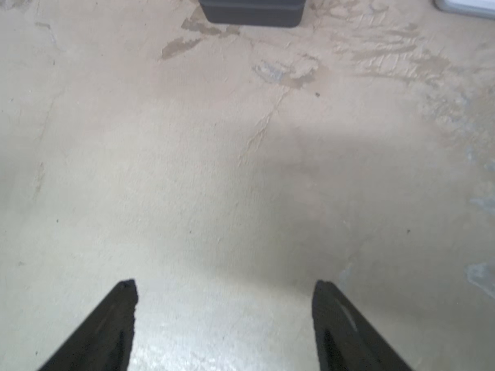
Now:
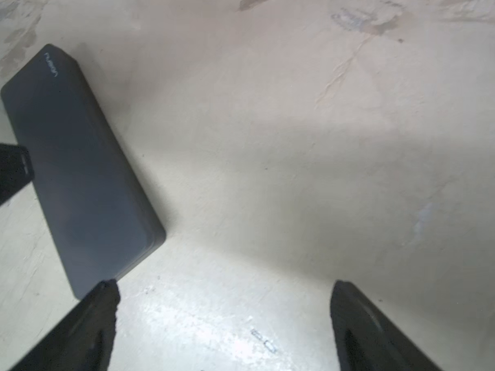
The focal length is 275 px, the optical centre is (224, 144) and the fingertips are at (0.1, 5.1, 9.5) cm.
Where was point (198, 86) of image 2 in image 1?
[118, 140]
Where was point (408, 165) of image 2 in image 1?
[328, 223]
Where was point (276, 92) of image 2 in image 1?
[200, 147]
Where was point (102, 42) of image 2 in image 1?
[13, 89]
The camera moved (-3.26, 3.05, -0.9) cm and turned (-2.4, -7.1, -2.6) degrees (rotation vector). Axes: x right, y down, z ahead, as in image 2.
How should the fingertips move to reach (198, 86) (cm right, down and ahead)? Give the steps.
In image 1: (118, 140)
Lens distortion: small
Without the rotation = (118, 140) rotated by (2.4, 7.1, 2.6) degrees = (156, 125)
Parallax in x = 156 − 198 = -42 px
Pixels from centre = 156 − 224 = -68 px
Depth = (focal length × move right − pixels from centre × move ahead) ÷ parallax = (275 × (-3.26) − (-68) × (-0.9)) ÷ (-42) = (-896.5 − 61.2) ÷ (-42) = -957.7 ÷ (-42) = 22.8 cm
Right of the camera ≈ -2.1 cm
Down from the camera ≈ -4.5 cm
Offset = (right, down, depth) − fingertips = (-2.1, -4.5, 22.8) − (0.1, 5.1, 9.5) = (-2.2, -9.6, 13.3) cm
Would closing now pinch that exact spot? no
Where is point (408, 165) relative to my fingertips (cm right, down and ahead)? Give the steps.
In image 1: (328, 223)
Lens distortion: small
Without the rotation = (328, 223) rotated by (2.4, 7.1, 2.6) degrees = (364, 220)
Parallax in y = 220 − 165 = 55 px
Pixels from centre = 220 − 144 = 76 px
Depth = (focal length × move down − pixels from centre × move ahead) ÷ parallax = (275 × 3.05 − 76 × (-0.9)) ÷ 55 = (838.75 − (-68.4)) ÷ 55 = 907.15 ÷ 55 = 16.5 cm
Right of the camera = (x − centre x) × depth ÷ focal length = (408 − 224) × 16.5 ÷ 275 = 11.0 cm
Down from the camera = (y − centre y) × depth ÷ focal length = (165 − 144) × 16.5 ÷ 275 = 1.3 cm
Offset = (right, down, depth) − fingertips = (11.0, 1.3, 16.5) − (0.1, 5.1, 9.5) = (10.9, -3.8, 7.0) cm
Would closing now pinch that exact spot? no
